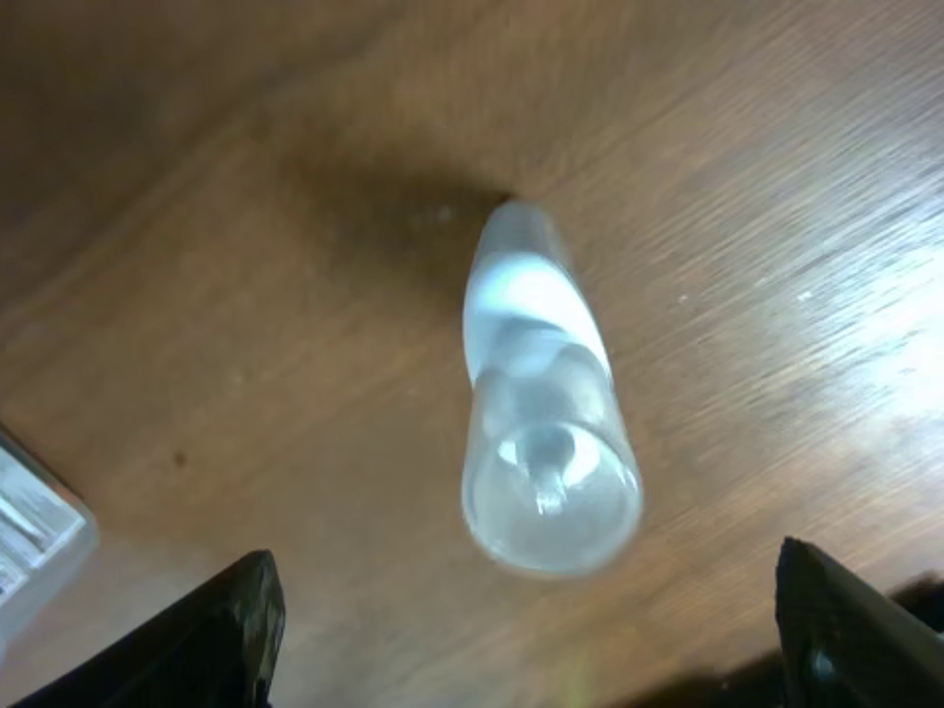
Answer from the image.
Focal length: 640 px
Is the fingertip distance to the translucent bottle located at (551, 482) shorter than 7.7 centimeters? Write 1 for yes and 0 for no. 1
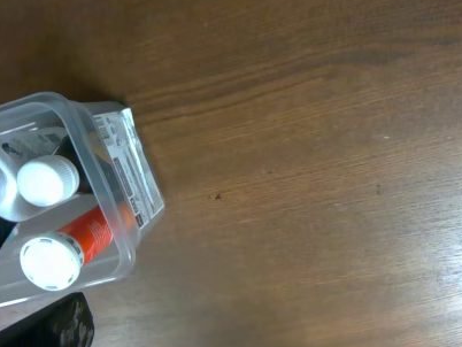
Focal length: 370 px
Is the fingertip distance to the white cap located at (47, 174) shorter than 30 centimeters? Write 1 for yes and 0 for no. 1
